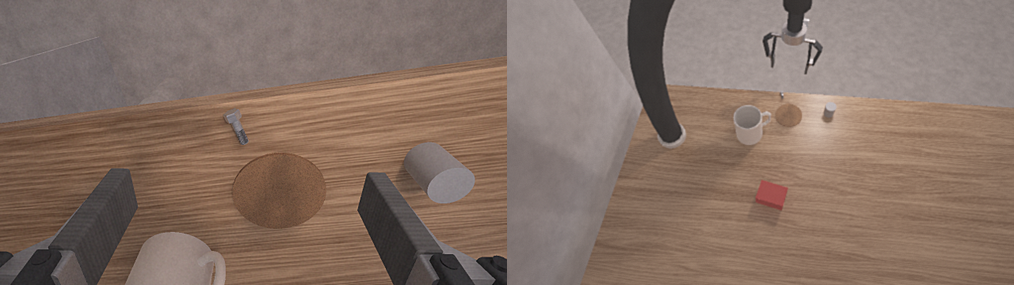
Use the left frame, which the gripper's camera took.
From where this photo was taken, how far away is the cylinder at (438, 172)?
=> Around 8.5 inches.
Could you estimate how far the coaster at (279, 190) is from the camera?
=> Around 10.7 inches.
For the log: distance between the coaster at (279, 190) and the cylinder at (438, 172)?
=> Around 5.3 inches.
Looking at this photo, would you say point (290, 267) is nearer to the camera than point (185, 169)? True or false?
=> False.
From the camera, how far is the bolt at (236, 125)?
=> Around 9.1 inches.
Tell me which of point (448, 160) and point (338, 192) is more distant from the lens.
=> Point (338, 192).
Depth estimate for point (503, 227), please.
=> Around 11.8 inches.
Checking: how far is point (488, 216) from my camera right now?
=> Around 11.5 inches.
